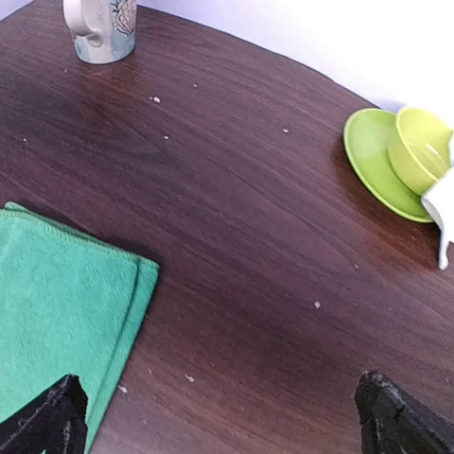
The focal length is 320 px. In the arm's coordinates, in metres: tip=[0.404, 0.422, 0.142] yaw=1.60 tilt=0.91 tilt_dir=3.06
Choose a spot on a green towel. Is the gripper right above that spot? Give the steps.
Green towel: at (43, 303)
Spot straight below the gripper: (197, 389)
Error right in the picture ~ -0.111 m
Error up in the picture ~ 0.052 m
Picture right, in the arm's axes = (cos(yaw), sin(yaw)) = (cos(1.60), sin(1.60)) = (-0.029, 1.000)
Picture up, in the arm's axes = (-sin(yaw), cos(yaw)) = (-1.000, -0.029)
Move = error right * picture right + error up * picture up = -0.111 * (-0.029, 1.000) + 0.052 * (-1.000, -0.029) = (-0.049, -0.113) m
New position = tip + move = (0.404, 0.422) + (-0.049, -0.113) = (0.355, 0.309) m
Distance to move = sqrt((-0.049)**2 + (-0.113)**2) = 0.123 m
Lined up (within 0.02 m)? 0.123 >= 0.02, so no
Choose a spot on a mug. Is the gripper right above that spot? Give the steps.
Mug: at (102, 24)
Spot straight below the gripper: (197, 389)
Error right in the picture ~ -0.112 m
Error up in the picture ~ 0.322 m
Picture right, in the arm's axes = (cos(yaw), sin(yaw)) = (cos(1.60), sin(1.60)) = (-0.029, 1.000)
Picture up, in the arm's axes = (-sin(yaw), cos(yaw)) = (-1.000, -0.029)
Move = error right * picture right + error up * picture up = -0.112 * (-0.029, 1.000) + 0.322 * (-1.000, -0.029) = (-0.319, -0.121) m
New position = tip + move = (0.404, 0.422) + (-0.319, -0.121) = (0.085, 0.301) m
Distance to move = sqrt((-0.319)**2 + (-0.121)**2) = 0.341 m
Lined up (within 0.02 m)? 0.341 >= 0.02, so no
